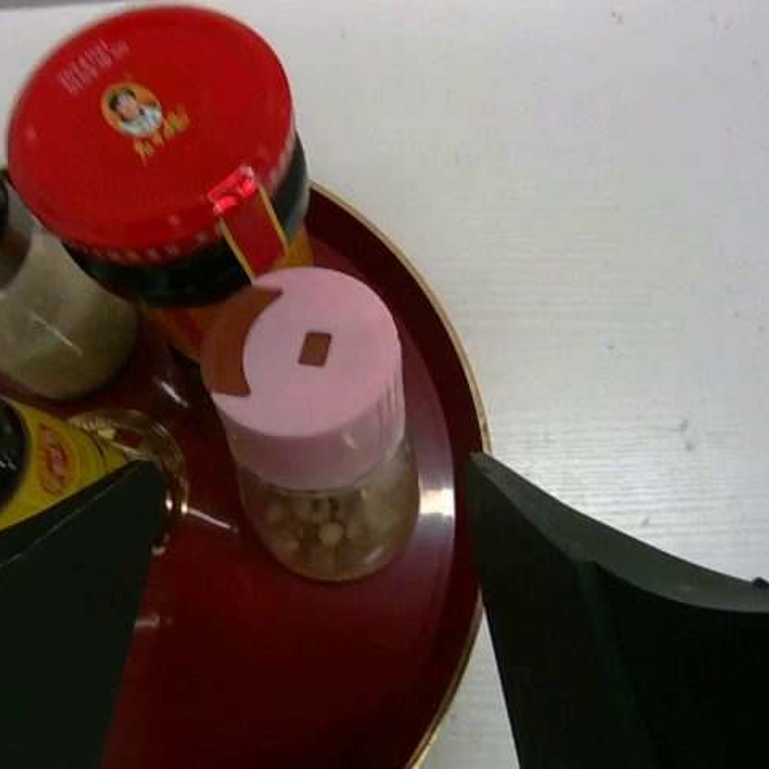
distance camera the red-capped jar at x=156, y=152
Report lengths in centimetres. Just the number.
13.5
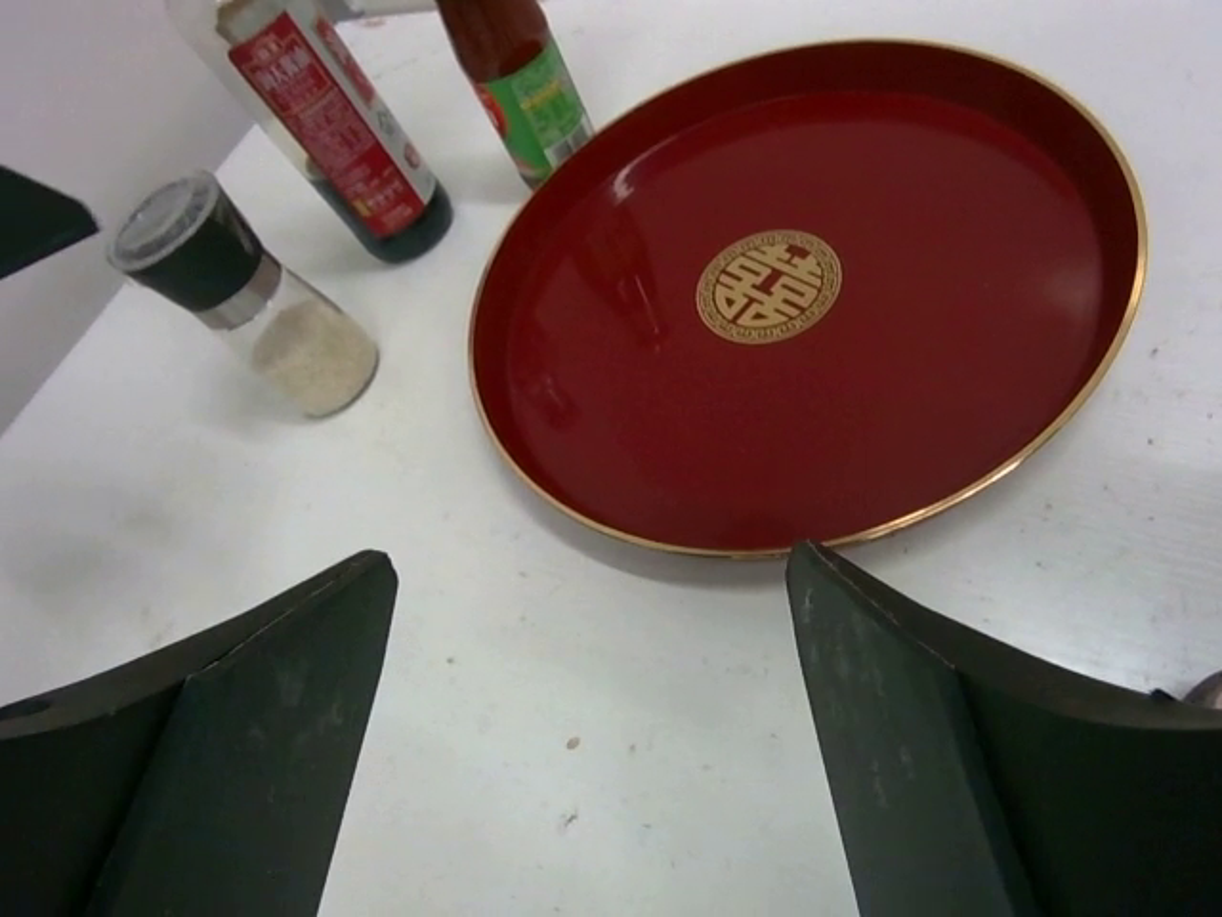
distance camera the gold emblem at x=774, y=281
Report lengths in centimetres. Just the number.
36.4
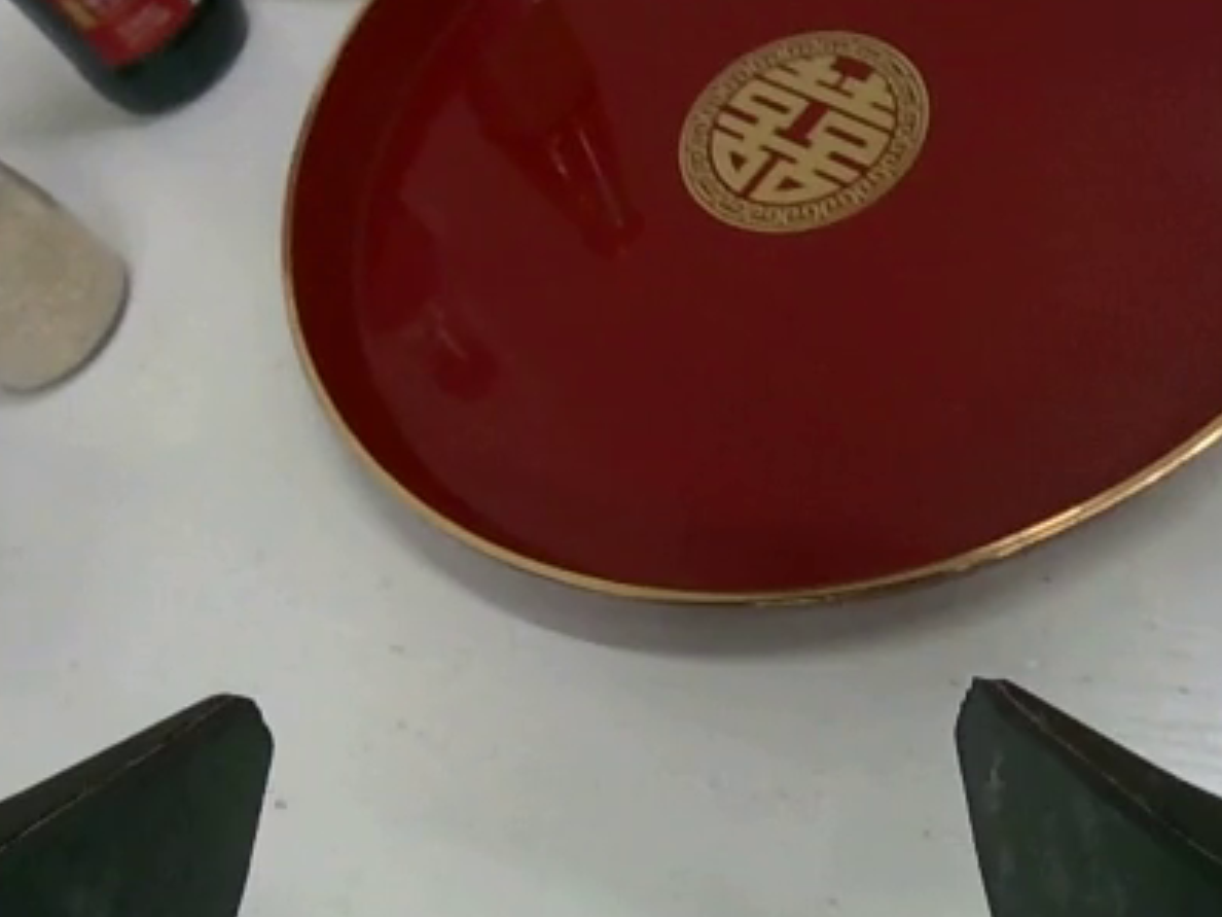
distance camera the gold emblem at x=806, y=131
Report lengths in centimetres. Just the number.
33.8
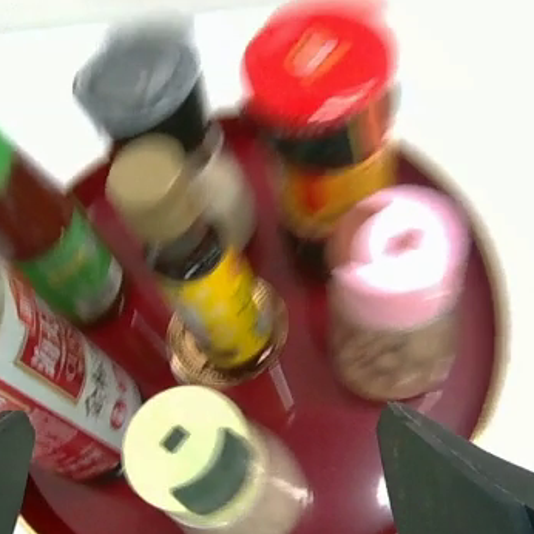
distance camera the plate at x=99, y=530
Report lengths in centimetres. Just the number.
32.4
